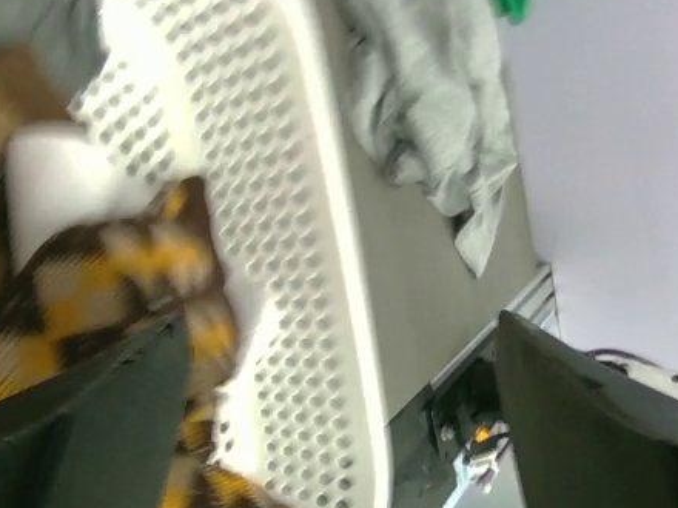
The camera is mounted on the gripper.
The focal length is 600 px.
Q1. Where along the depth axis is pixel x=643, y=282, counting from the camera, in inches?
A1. 31.8

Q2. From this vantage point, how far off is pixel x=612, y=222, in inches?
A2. 31.7

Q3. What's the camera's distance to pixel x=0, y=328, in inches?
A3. 7.1

